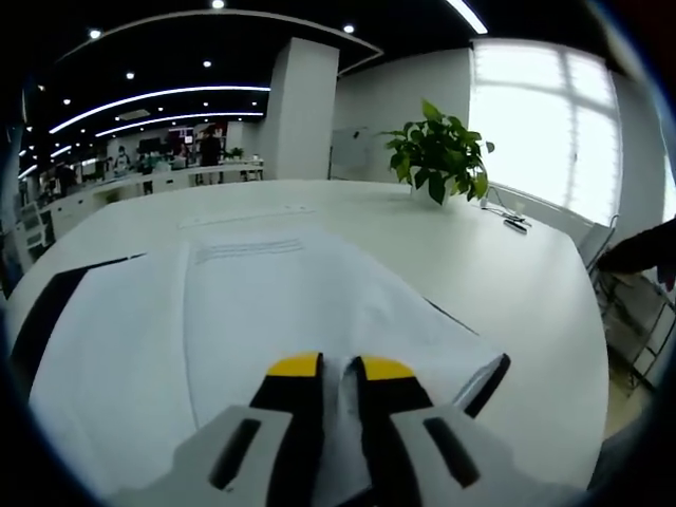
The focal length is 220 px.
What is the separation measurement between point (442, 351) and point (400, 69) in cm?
352.0

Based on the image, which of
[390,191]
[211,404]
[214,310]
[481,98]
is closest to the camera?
[211,404]

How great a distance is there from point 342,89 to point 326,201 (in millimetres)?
3926

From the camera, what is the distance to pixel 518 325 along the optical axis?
0.161 m

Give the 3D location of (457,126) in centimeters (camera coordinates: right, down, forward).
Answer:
(40.0, -43.5, 59.1)

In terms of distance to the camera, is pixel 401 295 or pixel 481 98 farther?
pixel 481 98

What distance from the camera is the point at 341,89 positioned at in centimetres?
327.9

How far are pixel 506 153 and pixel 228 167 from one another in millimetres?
2983

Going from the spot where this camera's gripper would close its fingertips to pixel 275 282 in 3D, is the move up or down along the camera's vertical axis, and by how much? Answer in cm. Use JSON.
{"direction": "up", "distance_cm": 3.4}

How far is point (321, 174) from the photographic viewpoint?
2.901 metres

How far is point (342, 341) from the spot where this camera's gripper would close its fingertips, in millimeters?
15

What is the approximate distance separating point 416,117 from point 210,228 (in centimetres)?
281.3

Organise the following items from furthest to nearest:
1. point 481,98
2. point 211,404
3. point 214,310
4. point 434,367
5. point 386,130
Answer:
point 386,130 > point 481,98 > point 214,310 > point 434,367 > point 211,404

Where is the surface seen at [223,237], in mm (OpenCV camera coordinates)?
(-163, -23, 278)

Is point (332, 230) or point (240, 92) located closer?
point (332, 230)

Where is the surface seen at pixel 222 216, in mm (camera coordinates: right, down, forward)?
(-235, -75, 393)

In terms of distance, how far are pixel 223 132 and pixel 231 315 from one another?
7.102m

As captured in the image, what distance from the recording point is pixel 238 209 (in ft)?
1.446

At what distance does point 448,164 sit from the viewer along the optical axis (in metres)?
0.515

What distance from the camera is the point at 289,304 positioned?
160 millimetres

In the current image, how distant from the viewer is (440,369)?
110 mm

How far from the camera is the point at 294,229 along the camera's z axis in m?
0.313

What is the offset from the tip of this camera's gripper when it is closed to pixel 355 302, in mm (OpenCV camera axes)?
(8, -21, 52)

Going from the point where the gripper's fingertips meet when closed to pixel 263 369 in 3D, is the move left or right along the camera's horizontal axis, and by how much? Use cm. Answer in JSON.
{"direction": "left", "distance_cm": 4.5}

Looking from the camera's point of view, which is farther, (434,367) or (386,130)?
(386,130)

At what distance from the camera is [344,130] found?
3.133 meters

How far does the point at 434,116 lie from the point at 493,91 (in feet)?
6.275
